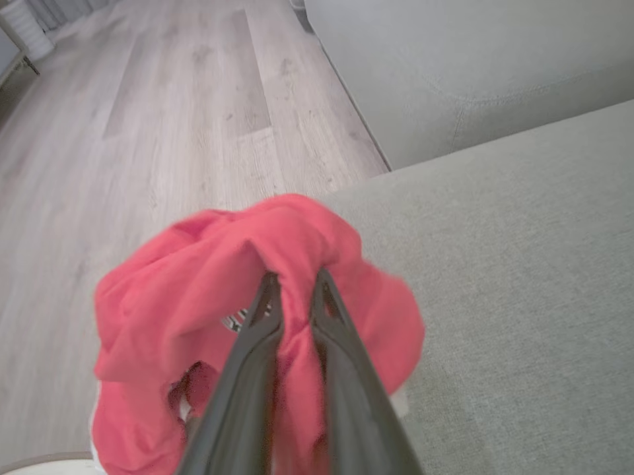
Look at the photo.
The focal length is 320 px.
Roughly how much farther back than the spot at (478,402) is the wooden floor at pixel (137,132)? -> 1109 millimetres
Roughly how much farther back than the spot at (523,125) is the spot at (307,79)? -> 787 millimetres
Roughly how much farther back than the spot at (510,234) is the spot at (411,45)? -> 299 millimetres
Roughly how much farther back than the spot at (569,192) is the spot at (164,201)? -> 736 millimetres
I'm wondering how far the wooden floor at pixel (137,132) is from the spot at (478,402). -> 1527 millimetres
